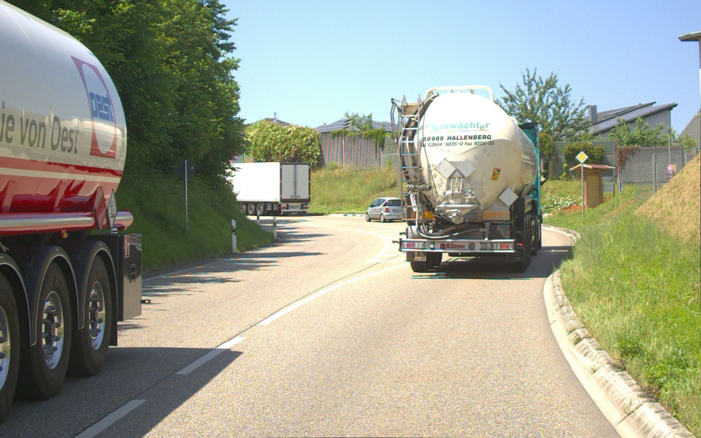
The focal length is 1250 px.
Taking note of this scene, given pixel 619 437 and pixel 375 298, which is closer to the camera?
pixel 619 437

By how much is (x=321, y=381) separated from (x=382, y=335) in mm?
3681

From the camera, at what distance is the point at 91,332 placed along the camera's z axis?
34.2 ft

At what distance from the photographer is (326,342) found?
13.7 meters

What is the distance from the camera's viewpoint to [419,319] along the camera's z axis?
646 inches

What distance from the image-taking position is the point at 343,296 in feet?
66.9

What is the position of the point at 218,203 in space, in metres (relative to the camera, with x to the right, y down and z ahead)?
(-4.83, -0.40, 46.59)

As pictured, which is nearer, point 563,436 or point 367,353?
point 563,436

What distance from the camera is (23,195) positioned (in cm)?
916

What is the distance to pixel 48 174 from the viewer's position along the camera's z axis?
9481 mm

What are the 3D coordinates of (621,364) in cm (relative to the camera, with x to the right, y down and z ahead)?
(224, 122, 1024)

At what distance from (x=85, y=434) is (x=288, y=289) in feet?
44.8

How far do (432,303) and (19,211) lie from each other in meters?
10.6

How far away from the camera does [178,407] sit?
920 cm

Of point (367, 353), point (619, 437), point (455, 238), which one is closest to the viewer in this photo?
point (619, 437)

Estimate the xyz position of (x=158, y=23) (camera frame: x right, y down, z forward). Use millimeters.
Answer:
(-5699, -5708, 37576)

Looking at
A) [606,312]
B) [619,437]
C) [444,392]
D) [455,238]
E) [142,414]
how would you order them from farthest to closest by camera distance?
[455,238] → [606,312] → [444,392] → [142,414] → [619,437]

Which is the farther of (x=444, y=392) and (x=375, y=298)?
(x=375, y=298)

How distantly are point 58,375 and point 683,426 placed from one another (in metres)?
4.81

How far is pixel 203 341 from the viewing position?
44.7 ft

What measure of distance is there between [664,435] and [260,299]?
12.5 meters

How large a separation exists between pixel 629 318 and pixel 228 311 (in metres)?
6.39

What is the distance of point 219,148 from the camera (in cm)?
4763
